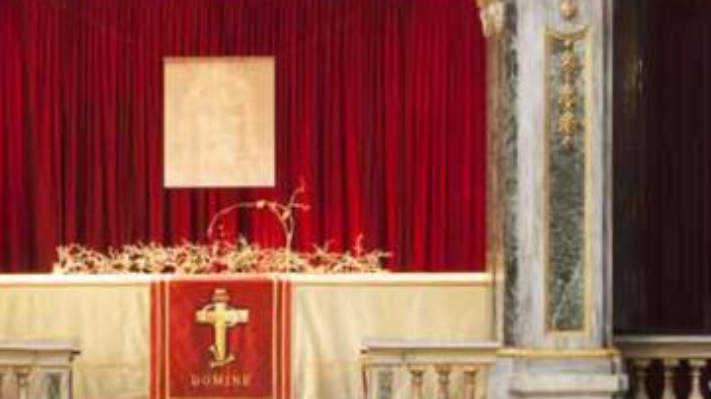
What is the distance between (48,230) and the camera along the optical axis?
61.2 ft

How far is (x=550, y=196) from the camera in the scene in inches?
599

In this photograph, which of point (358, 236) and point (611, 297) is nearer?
point (611, 297)

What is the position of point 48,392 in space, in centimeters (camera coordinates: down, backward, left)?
(109, -1527, 173)

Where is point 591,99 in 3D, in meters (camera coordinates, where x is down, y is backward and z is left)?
(-0.56, -15.23, -1.32)

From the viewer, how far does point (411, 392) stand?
15.4m

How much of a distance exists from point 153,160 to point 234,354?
2.10 meters

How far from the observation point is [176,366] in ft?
56.6

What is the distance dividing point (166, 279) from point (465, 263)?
2594 millimetres

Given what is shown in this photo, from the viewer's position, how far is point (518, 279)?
15.3m

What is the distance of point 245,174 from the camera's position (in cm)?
1886

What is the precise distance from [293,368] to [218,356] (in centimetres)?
49

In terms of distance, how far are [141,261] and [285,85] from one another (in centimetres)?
172

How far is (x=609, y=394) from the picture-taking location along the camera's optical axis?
15.2 metres

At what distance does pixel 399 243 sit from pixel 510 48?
390cm

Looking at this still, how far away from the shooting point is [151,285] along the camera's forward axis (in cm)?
1740

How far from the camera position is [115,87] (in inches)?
741

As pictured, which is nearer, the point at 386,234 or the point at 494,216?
the point at 494,216

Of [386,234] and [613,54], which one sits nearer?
[613,54]

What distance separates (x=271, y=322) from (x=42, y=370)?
2.41 metres

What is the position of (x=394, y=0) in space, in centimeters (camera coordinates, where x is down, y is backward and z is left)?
(-138, -1888, -27)
